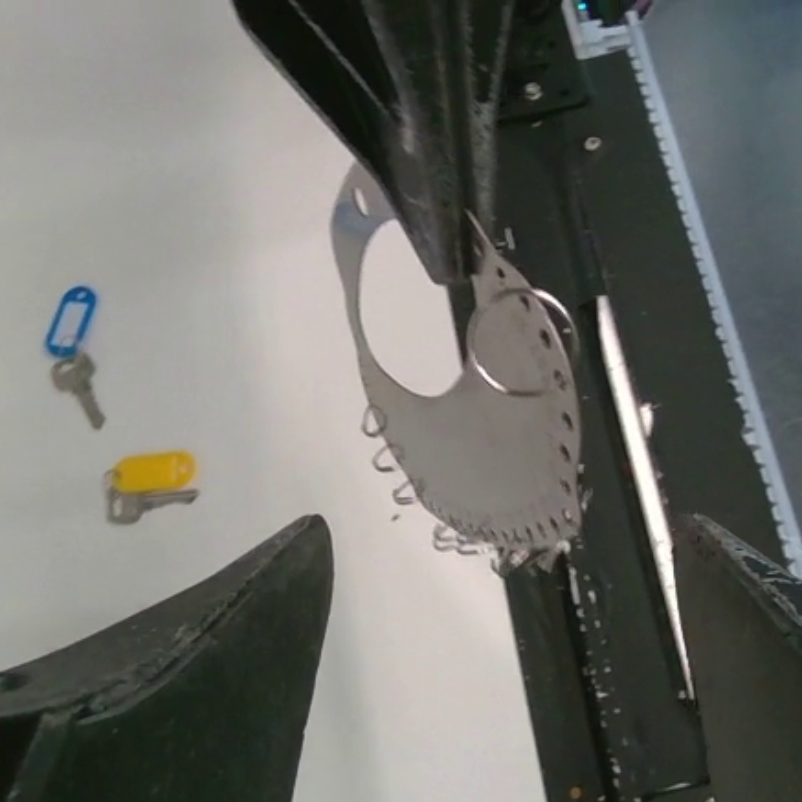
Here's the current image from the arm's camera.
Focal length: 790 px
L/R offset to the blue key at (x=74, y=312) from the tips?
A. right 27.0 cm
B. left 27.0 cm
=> B. left 27.0 cm
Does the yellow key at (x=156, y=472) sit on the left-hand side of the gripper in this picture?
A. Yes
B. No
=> A. Yes
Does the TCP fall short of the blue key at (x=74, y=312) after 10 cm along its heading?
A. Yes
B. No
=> A. Yes
